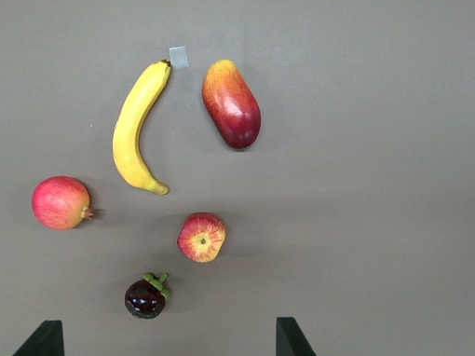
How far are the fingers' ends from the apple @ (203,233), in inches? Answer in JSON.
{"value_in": 13.1}

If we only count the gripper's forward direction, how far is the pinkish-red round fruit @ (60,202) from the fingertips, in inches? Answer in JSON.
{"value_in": 12.9}

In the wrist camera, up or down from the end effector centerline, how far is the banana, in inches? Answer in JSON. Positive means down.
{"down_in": -6.9}

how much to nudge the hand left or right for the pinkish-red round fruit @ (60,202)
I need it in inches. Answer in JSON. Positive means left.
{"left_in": 6.8}

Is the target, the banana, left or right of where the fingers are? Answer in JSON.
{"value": "left"}

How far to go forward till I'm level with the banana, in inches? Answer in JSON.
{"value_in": 13.5}

